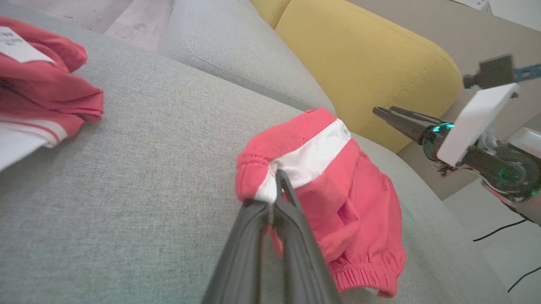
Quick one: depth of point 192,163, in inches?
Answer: 6.9 in
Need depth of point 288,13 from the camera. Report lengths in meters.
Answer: 1.262 m
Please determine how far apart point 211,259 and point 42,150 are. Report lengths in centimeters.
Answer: 12.6 cm
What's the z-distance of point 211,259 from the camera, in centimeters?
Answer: 13.5 cm
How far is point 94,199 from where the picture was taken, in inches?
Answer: 4.7 in
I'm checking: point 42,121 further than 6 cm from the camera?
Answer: yes
